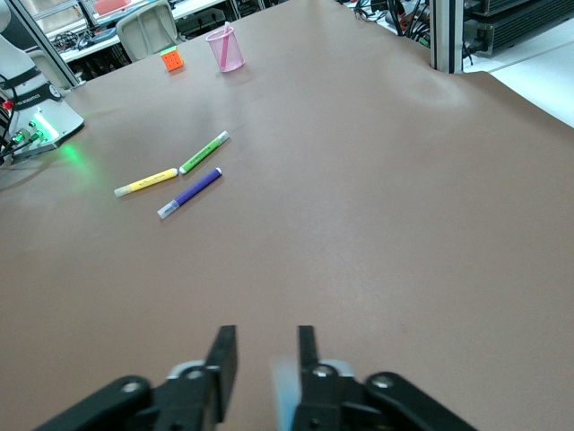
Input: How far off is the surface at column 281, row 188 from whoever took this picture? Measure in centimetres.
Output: Around 54.3 cm.
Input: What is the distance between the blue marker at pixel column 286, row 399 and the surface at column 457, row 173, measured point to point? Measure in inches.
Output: About 13.5 in apart.
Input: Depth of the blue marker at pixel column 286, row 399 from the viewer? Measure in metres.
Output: It's 0.310 m away.
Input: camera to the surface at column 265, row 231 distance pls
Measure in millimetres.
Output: About 481 mm.
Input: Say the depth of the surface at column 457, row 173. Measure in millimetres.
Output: The camera is 452 mm from the surface at column 457, row 173.
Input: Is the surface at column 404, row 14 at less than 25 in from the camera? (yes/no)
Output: No.
